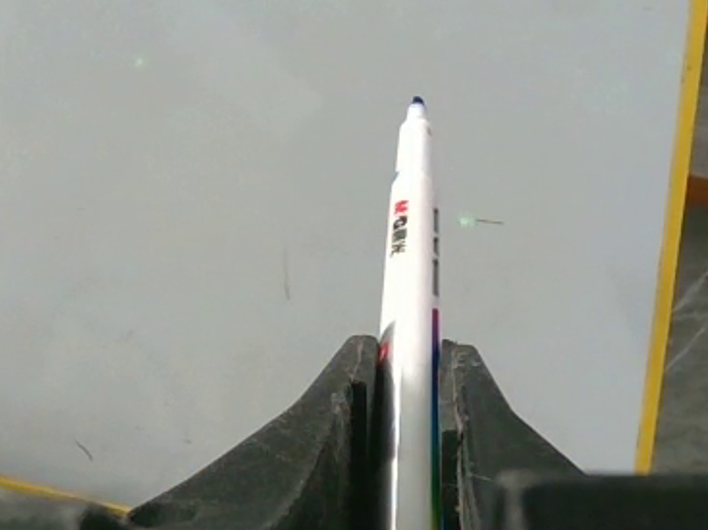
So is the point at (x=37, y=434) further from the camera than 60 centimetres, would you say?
no
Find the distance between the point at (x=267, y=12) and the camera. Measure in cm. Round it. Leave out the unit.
33
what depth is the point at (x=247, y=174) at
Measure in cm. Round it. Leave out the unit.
35
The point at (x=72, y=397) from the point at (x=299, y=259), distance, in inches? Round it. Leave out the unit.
6
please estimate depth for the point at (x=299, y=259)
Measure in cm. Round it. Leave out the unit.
35
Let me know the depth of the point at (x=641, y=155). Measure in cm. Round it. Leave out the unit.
29
